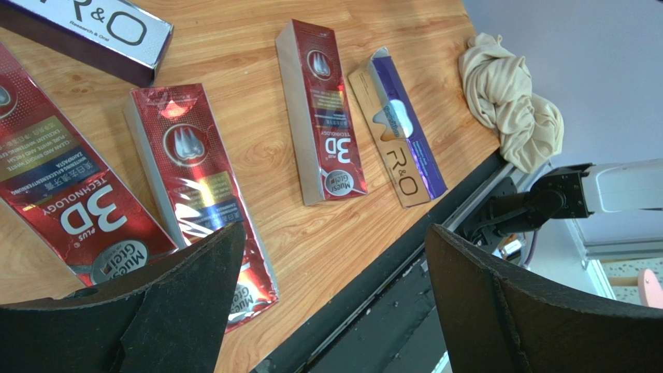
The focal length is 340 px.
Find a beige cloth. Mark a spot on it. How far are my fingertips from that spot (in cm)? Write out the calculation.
Where the fingertips would meet: at (334, 232), depth ≈ 14.9 cm
Beige cloth: at (514, 112), depth ≈ 59.3 cm
Forward = object depth − fingertip depth = 59.3 − 14.9 = 44.4 cm
Right of the fingertips ≈ 31.7 cm
Down from the fingertips ≈ -15.7 cm
Total distance = √(forward² + right² + down²) = √(44.4² + 31.7² + (-15.7)²) = 56.8 cm
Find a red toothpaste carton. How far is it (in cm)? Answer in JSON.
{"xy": [68, 195], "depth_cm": 21.3}
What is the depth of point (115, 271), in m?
0.217
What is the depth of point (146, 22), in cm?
26.3
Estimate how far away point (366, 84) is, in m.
0.416
